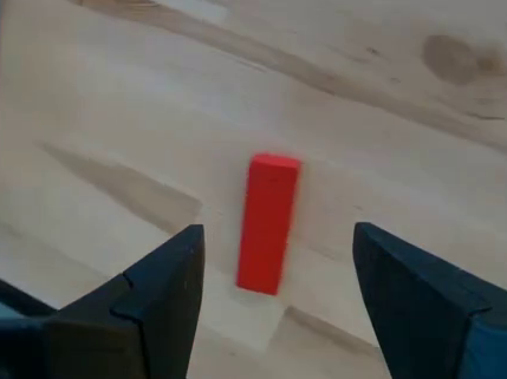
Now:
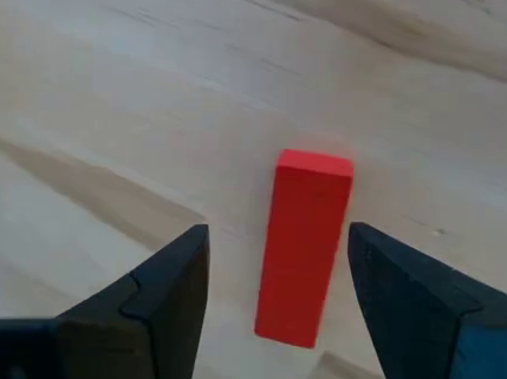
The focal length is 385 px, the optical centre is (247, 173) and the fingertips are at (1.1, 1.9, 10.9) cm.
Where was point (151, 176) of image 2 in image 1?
[164, 173]
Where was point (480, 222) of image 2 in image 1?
[384, 201]
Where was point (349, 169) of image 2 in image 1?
[297, 164]
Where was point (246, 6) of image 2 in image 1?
[233, 62]
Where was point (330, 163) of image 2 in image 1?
[286, 162]
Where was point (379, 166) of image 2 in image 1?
[317, 164]
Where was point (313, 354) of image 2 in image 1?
[278, 303]
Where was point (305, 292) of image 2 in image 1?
[269, 249]
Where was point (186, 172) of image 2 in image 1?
[188, 169]
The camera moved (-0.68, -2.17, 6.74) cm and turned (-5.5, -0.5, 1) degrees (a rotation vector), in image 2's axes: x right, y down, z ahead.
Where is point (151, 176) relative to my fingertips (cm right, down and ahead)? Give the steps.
Same point in image 1: (164, 173)
Lens distortion: small
With the camera's turn undone = (164, 173) rotated by (5.5, 0.5, -1) degrees = (167, 137)
Disparity in y = 137 - 176 = -39 px
Pixels from centre = 137 - 173 = -36 px
Depth = (focal length * move down - pixels from centre * move ahead) / disparity = (385 * (-2.17) - (-36) * 6.74) / (-39) = (-835.45 - (-242.64)) / (-39) = -592.81 / (-39) = 15.2 cm
Right of the camera = (x - centre x) * depth / focal length = (151 - 247) * 15.2 / 385 = -3.8 cm
Down from the camera = (y - centre y) * depth / focal length = (176 - 173) * 15.2 / 385 = 0.1 cm
Offset = (right, down, depth) - fingertips = (-3.8, 0.1, 15.2) - (1.1, 1.9, 10.9) = (-4.9, -1.8, 4.3) cm
Would closing now pinch that exact spot? no
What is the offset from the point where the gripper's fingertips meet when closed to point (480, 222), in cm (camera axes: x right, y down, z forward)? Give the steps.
Same point in image 1: (384, 201)
Lens distortion: small
With the camera's turn undone = (384, 201) rotated by (5.5, 0.5, -1) degrees = (388, 162)
Disparity in x = 388 - 480 = -92 px
Pixels from centre = 388 - 247 = 141 px
Depth = (focal length * move right - pixels from centre * move ahead) / disparity = (385 * (-0.68) - 141 * 6.74) / (-92) = (-261.8 - 950.34) / (-92) = -1212.14 / (-92) = 13.2 cm
Right of the camera = (x - centre x) * depth / focal length = (480 - 247) * 13.2 / 385 = 8.0 cm
Down from the camera = (y - centre y) * depth / focal length = (222 - 173) * 13.2 / 385 = 1.7 cm
Offset = (right, down, depth) - fingertips = (8.0, 1.7, 13.2) - (1.1, 1.9, 10.9) = (6.9, -0.2, 2.3) cm
Would closing now pinch that exact spot? no
